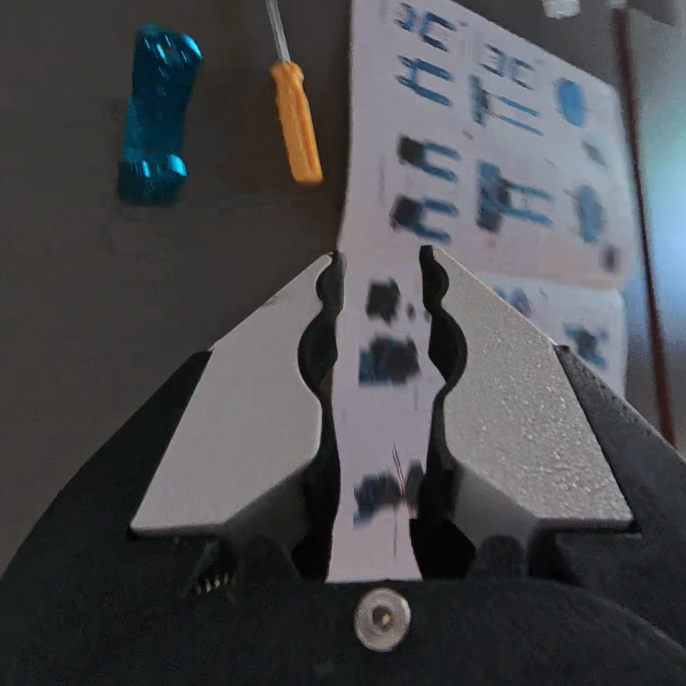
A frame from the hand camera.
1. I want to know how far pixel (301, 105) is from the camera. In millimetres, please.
256 mm
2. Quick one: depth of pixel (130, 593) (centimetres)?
6.3 cm
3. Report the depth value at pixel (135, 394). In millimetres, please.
238 mm
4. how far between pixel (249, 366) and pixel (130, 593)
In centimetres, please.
4.1 cm
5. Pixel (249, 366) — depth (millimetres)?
94 mm
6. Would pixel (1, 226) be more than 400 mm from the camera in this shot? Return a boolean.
false
